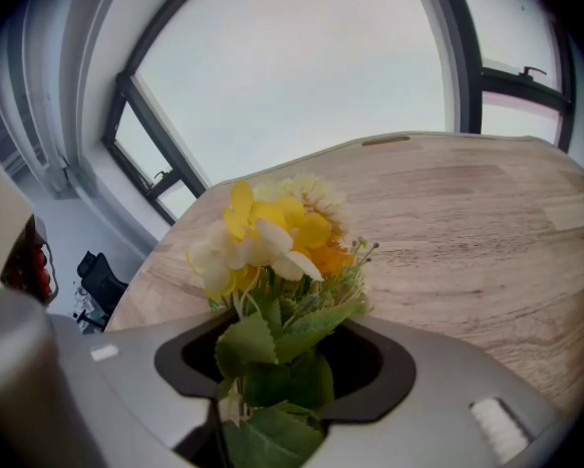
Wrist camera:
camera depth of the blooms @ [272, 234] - 8.3 cm
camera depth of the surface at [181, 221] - 46.0 cm
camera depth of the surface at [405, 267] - 11.8 cm
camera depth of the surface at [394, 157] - 24.1 cm
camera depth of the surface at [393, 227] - 15.0 cm
